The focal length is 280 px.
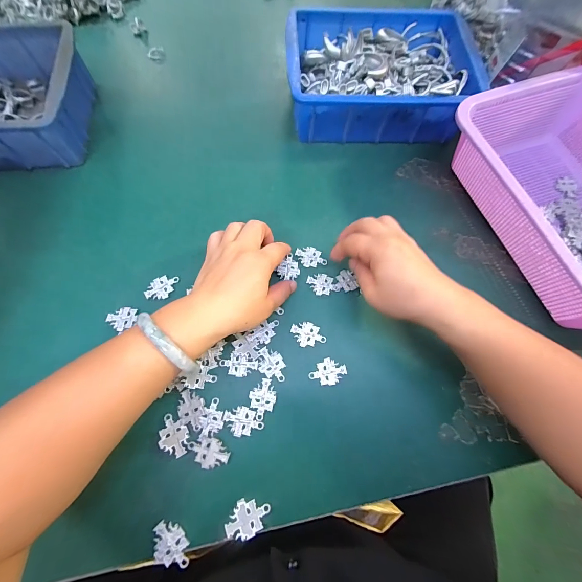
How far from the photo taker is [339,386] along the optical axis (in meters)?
0.29

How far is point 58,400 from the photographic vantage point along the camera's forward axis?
0.614 ft

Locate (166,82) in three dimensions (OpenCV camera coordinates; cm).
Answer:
(-18.8, -31.7, 41.8)

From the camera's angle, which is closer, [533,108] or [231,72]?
[533,108]

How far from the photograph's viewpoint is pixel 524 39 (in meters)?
0.33

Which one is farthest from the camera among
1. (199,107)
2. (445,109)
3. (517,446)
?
(199,107)

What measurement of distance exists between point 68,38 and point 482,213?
21.90 inches

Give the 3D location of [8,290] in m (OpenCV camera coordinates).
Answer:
(-0.302, -0.001, 0.300)

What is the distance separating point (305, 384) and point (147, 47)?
21.99 inches

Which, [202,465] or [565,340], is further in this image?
[565,340]

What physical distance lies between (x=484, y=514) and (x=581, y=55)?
63.9cm

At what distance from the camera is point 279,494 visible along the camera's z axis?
258mm

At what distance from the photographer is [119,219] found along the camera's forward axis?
1.136 feet

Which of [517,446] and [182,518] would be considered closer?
[182,518]

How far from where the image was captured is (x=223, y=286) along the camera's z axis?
0.25 metres

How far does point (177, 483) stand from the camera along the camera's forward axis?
25.5 cm

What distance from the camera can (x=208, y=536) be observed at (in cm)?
24.5

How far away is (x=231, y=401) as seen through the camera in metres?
0.28

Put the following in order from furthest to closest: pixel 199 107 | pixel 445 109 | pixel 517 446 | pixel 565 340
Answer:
pixel 199 107, pixel 445 109, pixel 565 340, pixel 517 446

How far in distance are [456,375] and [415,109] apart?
1.049 feet

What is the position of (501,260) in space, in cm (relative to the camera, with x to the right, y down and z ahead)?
(25.6, -3.9, 34.7)

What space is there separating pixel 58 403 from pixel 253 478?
0.558ft

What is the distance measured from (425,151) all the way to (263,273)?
1.036ft
